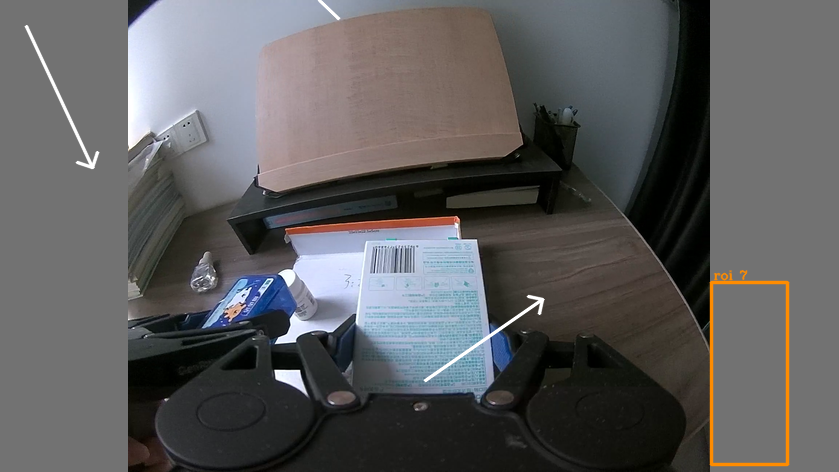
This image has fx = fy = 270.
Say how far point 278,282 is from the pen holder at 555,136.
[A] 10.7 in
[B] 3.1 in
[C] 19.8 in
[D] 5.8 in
C
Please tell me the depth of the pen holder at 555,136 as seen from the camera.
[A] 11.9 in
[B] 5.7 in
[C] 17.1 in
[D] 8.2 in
C
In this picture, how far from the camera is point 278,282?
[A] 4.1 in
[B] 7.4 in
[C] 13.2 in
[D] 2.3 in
B
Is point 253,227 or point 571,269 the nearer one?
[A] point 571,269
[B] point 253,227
A
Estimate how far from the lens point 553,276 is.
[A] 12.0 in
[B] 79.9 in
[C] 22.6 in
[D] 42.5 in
A
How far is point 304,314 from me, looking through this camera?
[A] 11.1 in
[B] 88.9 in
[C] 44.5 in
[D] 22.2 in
A
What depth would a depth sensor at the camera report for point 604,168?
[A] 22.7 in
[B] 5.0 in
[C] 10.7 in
A
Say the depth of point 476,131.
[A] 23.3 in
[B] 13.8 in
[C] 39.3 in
B
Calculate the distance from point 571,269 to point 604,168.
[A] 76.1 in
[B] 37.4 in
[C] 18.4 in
C
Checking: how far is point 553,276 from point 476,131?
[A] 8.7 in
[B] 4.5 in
A
